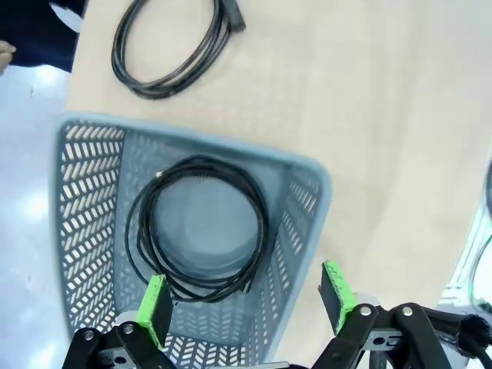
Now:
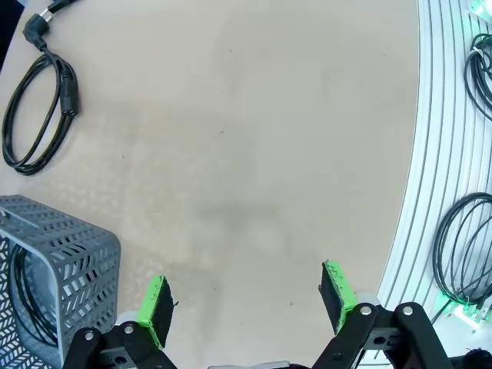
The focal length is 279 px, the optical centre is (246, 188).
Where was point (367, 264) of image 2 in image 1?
[474, 180]
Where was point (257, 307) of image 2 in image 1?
[406, 217]
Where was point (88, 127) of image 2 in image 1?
[252, 46]
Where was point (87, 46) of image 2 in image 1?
out of view
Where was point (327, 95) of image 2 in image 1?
[451, 50]
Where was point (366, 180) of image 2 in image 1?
[475, 116]
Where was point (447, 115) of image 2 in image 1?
out of view
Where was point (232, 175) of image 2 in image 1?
[397, 102]
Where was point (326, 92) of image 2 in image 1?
[451, 48]
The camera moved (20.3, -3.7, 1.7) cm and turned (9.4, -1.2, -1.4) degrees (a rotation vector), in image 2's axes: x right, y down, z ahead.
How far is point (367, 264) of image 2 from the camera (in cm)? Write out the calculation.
Match in image 1: (474, 180)
Lens distortion: too large to triangulate
Depth ≈ 28.0 cm
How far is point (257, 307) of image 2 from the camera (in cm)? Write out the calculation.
Match in image 1: (406, 217)
Lens distortion: too large to triangulate
Depth ≈ 29.0 cm
